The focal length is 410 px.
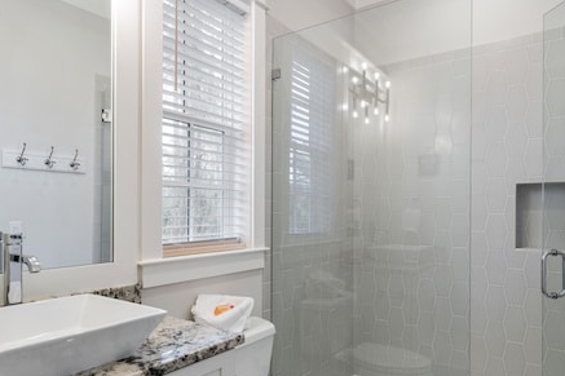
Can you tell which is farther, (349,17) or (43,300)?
(349,17)

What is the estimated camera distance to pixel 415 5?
6.61 feet

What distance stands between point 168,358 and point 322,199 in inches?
58.0

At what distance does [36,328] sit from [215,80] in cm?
130

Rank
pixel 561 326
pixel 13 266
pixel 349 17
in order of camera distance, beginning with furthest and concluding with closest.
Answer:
pixel 349 17 → pixel 561 326 → pixel 13 266

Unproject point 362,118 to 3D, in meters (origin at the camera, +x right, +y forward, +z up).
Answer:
(0.45, 2.27, 0.38)

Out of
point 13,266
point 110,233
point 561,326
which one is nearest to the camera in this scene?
point 13,266

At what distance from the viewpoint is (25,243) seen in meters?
1.29

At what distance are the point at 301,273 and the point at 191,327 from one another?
3.63 ft

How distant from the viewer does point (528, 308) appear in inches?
88.4

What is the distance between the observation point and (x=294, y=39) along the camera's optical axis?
92.0 inches

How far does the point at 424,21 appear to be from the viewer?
2.00 meters

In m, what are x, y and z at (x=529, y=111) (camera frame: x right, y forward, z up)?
(1.42, 2.30, 0.43)

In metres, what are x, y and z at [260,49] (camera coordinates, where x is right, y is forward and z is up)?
(-0.11, 2.18, 0.72)

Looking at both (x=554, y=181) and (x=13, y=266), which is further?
(x=554, y=181)

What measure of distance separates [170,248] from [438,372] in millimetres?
1409

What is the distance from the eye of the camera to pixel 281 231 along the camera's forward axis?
7.41 feet

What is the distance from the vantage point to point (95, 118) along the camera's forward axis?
149cm

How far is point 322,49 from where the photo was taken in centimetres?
236

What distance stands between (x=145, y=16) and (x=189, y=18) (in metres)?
0.31

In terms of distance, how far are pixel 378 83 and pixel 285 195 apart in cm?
79

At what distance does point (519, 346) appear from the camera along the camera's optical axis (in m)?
2.25

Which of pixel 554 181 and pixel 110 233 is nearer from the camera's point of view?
pixel 110 233
